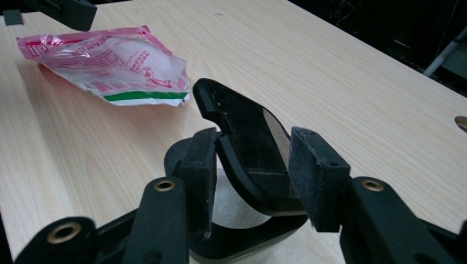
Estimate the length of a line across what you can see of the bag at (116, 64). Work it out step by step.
True size ≈ 15.7 cm
Opposite edges: (39, 63), (185, 66)
Size in pixels = √((185 - 39)² + (66 - 63)²) = 146 px
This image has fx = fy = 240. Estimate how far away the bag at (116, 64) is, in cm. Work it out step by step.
Depth = focal length × true size / size in pixels = 240 × 15.7 / 146 = 25.8 cm
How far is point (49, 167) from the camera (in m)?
0.212
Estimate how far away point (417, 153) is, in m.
0.296
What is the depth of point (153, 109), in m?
0.278
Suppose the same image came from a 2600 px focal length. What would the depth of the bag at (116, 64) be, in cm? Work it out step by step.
Depth = focal length × true size / size in pixels = 2600 × 15.7 / 146 = 279.6 cm
